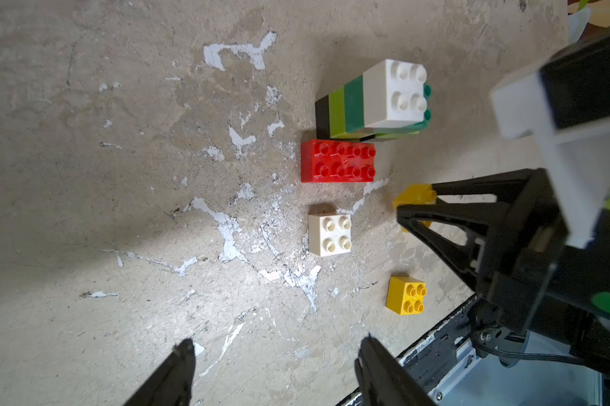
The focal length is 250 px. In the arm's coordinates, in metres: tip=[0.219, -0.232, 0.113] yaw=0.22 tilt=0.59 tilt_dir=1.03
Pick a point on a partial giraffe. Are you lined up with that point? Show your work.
Partial giraffe: at (371, 102)
Going straight down, the gripper lands at: (226, 276)
Gap right in the image ≈ 0.077 m
Gap up in the image ≈ 0.113 m
Image right, in the arm's axes = (cos(yaw), sin(yaw)) = (cos(0.22), sin(0.22)) = (0.976, 0.218)
Image up, in the arm's axes = (-sin(yaw), cos(yaw)) = (-0.218, 0.976)
Move = gap right · image right + gap up · image up = 0.077 · (0.976, 0.218) + 0.113 · (-0.218, 0.976) = (0.051, 0.127) m
Goal = tip + move = (0.219, -0.232) + (0.051, 0.127) = (0.270, -0.105) m
Length of the move = √(0.051² + 0.127²) = 0.137 m
Lined up (within 0.02 m)? 0.137 ≥ 0.02, so no
